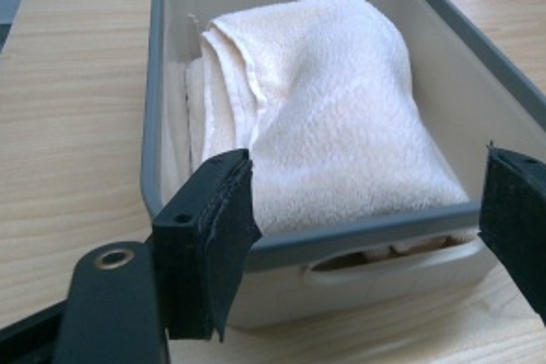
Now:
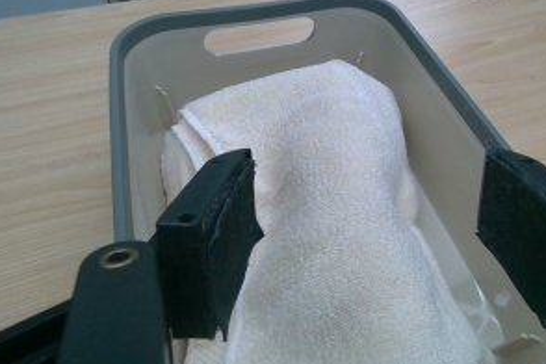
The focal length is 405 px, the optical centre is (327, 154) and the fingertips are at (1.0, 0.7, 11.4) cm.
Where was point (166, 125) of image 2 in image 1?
[193, 54]
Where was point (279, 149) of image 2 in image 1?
[296, 54]
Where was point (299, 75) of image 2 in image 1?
[320, 2]
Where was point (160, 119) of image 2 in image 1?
[189, 46]
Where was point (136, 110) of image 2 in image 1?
[170, 33]
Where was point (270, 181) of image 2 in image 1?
[284, 77]
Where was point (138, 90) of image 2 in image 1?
[174, 14]
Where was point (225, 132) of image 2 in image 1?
[249, 38]
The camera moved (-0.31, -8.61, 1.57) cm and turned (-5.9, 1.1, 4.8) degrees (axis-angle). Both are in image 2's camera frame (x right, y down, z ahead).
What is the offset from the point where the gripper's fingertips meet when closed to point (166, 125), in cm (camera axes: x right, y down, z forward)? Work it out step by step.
In image 1: (193, 54)
Lens distortion: small
Corrected for the turn = (193, 54) rotated by (5.9, -1.1, -4.8) degrees = (170, 20)
Shift in y = 20 - 125 = -105 px
Pixels from centre = 20 - 154 = -134 px
Depth = (focal length * move down - pixels from centre * move ahead) / shift = (405 * (-8.61) - (-134) * 1.57) / (-105) = (-3487.05 - (-210.38)) / (-105) = -3276.67 / (-105) = 31.2 cm
Right of the camera = (x - centre x) * depth / focal length = (166 - 327) * 31.2 / 405 = -12.4 cm
Down from the camera = (y - centre y) * depth / focal length = (125 - 154) * 31.2 / 405 = -2.2 cm
From the fingertips = (right, down, depth) - fingertips = (-12.4, -2.2, 31.2) - (1.0, 0.7, 11.4) = (-13.4, -2.9, 19.8) cm
Would closing now pinch that exact spot? no
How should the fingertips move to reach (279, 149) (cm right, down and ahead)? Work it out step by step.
In image 1: (296, 54)
Lens distortion: small
Corrected for the turn = (296, 54) rotated by (5.9, -1.1, -4.8) degrees = (277, 12)
Shift in y = 12 - 149 = -137 px
Pixels from centre = 12 - 154 = -142 px
Depth = (focal length * move down - pixels from centre * move ahead) / shift = (405 * (-8.61) - (-142) * 1.57) / (-137) = (-3487.05 - (-222.94)) / (-137) = -3264.11 / (-137) = 23.8 cm
Right of the camera = (x - centre x) * depth / focal length = (279 - 327) * 23.8 / 405 = -2.8 cm
Down from the camera = (y - centre y) * depth / focal length = (149 - 154) * 23.8 / 405 = -0.3 cm
From the fingertips = (right, down, depth) - fingertips = (-2.8, -0.3, 23.8) - (1.0, 0.7, 11.4) = (-3.8, -1.0, 12.4) cm
Would closing now pinch that exact spot? no
